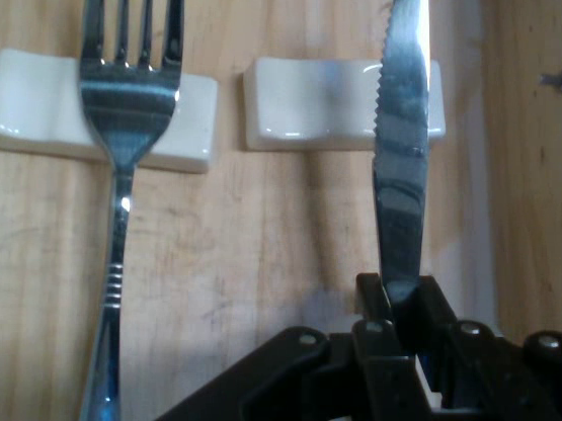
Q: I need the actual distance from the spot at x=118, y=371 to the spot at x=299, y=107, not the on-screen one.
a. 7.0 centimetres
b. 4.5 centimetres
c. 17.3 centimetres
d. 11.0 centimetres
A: d
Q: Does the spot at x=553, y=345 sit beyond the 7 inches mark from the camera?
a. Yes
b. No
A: b
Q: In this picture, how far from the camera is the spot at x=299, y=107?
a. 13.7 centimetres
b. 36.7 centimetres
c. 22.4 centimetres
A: c
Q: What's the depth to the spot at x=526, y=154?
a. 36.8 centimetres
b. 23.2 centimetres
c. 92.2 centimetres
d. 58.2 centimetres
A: b
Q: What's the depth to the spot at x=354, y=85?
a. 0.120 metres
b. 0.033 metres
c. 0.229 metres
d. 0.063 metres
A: c
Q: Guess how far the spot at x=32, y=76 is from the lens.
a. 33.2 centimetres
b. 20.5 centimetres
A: b
